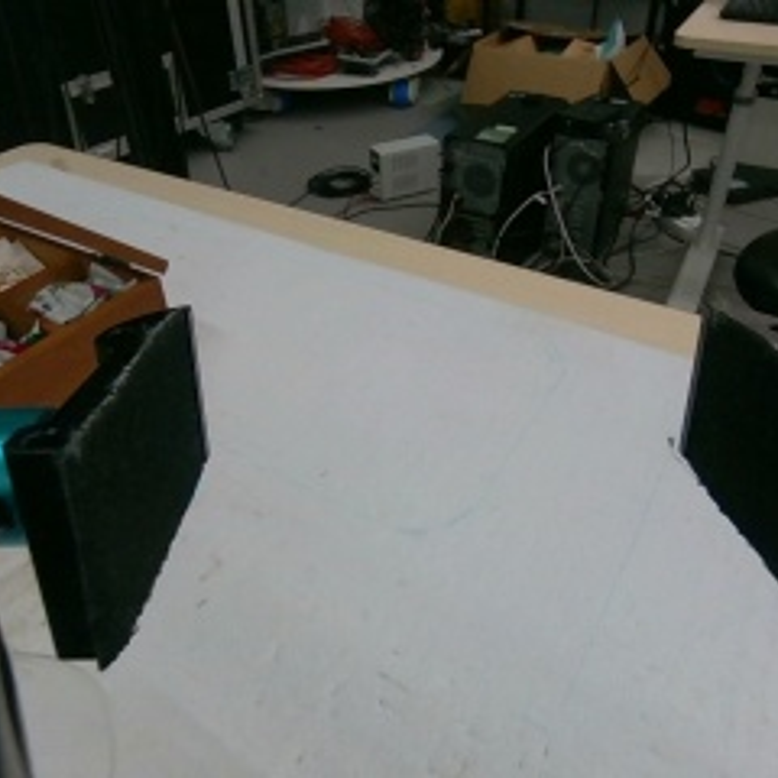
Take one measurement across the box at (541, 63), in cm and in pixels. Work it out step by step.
Physical size ≈ 67.0 cm
Opposite edges: (471, 63), (662, 63)
Apparent size = 662 - 471 = 191 px
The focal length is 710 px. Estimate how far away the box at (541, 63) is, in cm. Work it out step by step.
Distance = focal length · physical size / apparent size = 710 · 67.0 / 191 = 249.1 cm
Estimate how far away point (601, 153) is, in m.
1.654
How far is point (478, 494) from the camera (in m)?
0.345
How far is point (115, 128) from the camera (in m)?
2.058
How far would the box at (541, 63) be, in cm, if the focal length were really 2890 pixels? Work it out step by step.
Distance = focal length · physical size / apparent size = 2890 · 67.0 / 191 = 1013.8 cm
